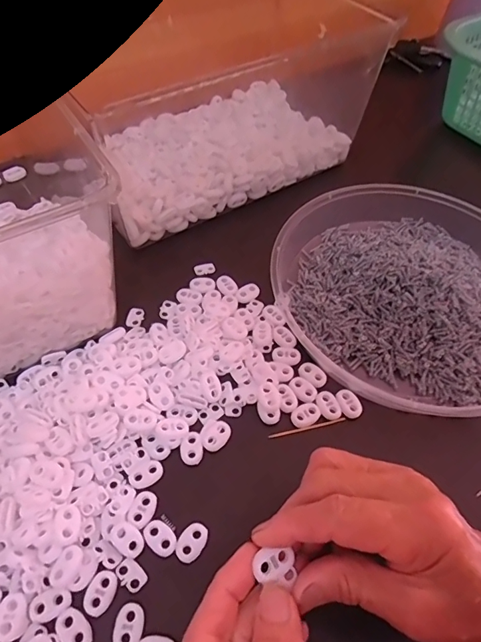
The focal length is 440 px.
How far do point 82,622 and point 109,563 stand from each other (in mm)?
31

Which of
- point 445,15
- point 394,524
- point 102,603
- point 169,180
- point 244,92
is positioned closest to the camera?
point 394,524

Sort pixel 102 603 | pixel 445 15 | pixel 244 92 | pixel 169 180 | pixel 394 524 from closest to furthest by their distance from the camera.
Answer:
pixel 394 524 → pixel 102 603 → pixel 169 180 → pixel 244 92 → pixel 445 15

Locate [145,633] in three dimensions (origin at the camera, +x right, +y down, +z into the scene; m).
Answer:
(-0.052, 0.172, 0.244)

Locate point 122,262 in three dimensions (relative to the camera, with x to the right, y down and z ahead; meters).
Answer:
(-0.108, -0.053, 0.406)

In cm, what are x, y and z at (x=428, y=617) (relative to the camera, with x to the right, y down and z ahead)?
(8.1, 12.7, 19.0)

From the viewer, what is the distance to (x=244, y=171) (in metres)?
0.436

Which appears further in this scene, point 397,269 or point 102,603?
point 397,269

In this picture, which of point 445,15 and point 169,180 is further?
point 445,15

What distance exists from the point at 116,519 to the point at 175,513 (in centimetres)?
3.6

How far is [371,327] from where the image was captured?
35.6cm

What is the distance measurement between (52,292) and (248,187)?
0.235 meters

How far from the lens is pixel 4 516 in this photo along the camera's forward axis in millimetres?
258

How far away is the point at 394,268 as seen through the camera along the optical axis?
366 mm

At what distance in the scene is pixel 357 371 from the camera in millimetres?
348

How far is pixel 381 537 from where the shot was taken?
0.191 metres

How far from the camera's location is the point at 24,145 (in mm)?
467

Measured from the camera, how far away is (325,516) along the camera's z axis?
202 mm

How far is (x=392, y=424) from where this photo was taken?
32.1 cm

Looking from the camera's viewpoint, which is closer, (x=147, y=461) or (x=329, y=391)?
(x=147, y=461)

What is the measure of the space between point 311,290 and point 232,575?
23.8 cm

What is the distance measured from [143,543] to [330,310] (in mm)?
221

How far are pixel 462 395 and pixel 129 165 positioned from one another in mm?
377
